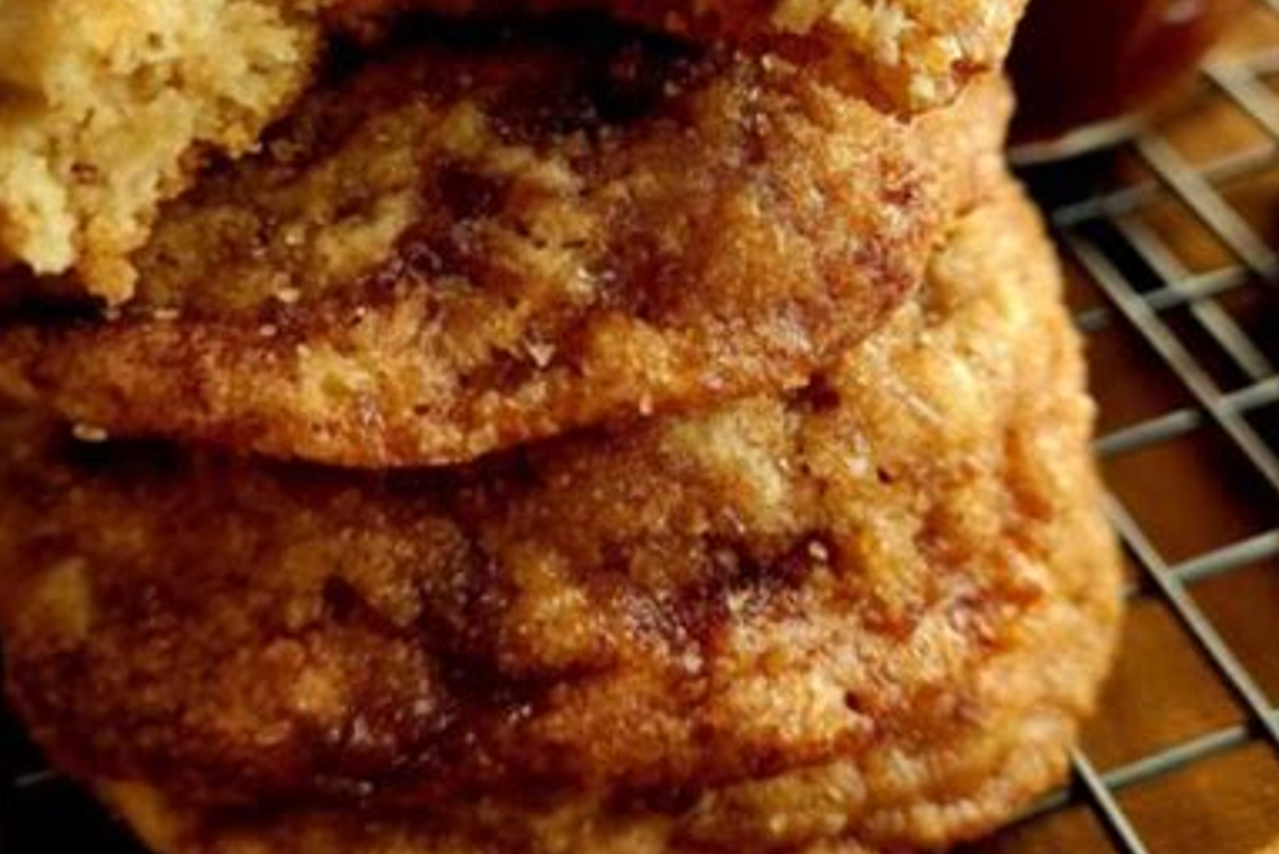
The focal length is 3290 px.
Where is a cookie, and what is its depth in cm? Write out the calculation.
Pixel: (570, 574)
Edges: (8, 664), (1093, 493)
Size in pixels = sqrt((1093 - 8)^2 + (664 - 493)^2) = 1098 px
True size: about 7.2 cm
Depth = focal length * true size / size in pixels = 3290 * 7.2 / 1098 = 21.6 cm
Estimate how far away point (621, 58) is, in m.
0.218
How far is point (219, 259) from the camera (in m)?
0.209
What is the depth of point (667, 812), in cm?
22.1
